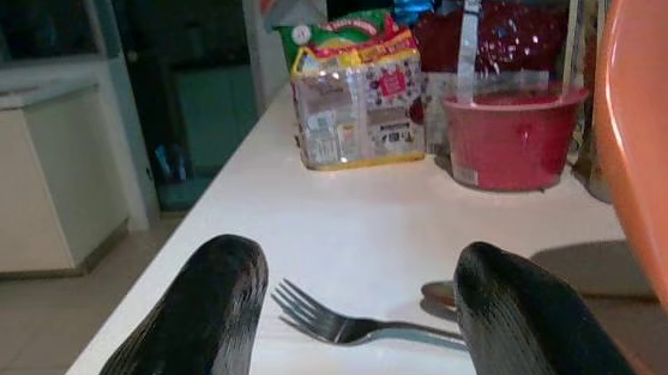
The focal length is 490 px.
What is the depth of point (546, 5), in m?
0.53
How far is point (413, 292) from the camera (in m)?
0.31
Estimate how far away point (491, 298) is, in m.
0.09
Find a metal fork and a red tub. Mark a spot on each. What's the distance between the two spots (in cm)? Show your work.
Metal fork: pixel (310, 316), depth: about 28.0 cm
Red tub: pixel (509, 137), depth: about 42.8 cm
Offset across the image: about 21.5 cm
Depth offset = 42.8 - 28.0 = 14.8 cm
Straight-line distance = sqrt(offset across the image^2 + depth offset^2) = sqrt(21.5^2 + 14.8^2) = 26.1 cm
